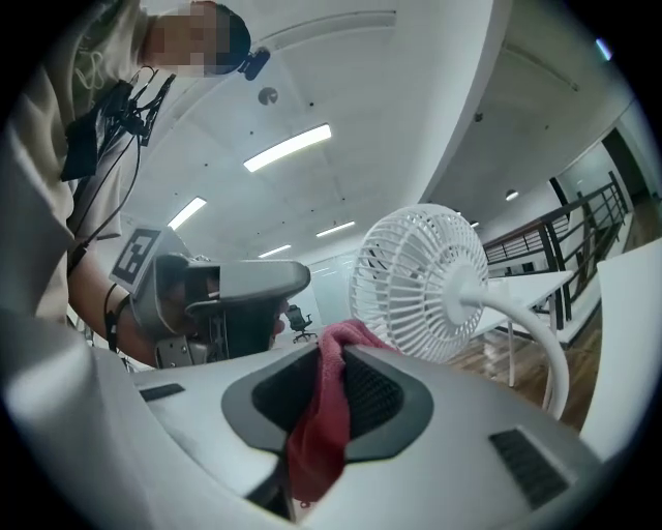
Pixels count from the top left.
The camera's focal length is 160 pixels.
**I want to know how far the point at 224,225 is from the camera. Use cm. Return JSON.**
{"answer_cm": 399.7}

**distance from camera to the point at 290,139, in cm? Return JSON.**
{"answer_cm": 153.8}

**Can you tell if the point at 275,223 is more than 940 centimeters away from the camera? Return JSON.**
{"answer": false}

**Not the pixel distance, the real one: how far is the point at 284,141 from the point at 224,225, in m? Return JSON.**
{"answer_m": 3.554}

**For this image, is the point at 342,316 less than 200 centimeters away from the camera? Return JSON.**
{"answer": false}

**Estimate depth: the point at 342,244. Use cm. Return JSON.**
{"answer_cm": 553.9}

